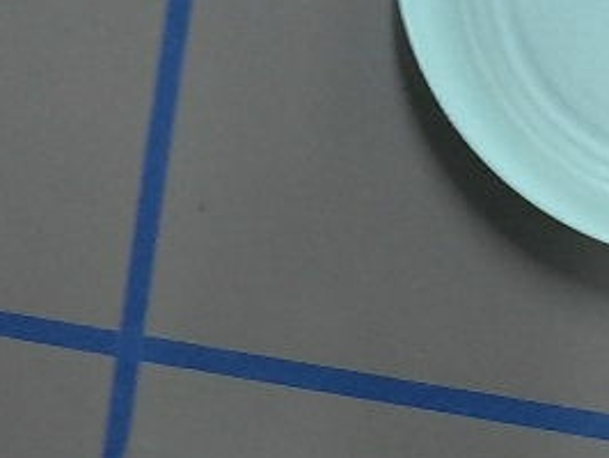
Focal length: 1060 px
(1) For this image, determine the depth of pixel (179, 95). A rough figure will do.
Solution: 435 millimetres
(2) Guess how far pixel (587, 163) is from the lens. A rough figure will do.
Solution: 378 millimetres
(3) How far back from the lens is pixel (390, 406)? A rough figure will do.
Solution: 403 millimetres
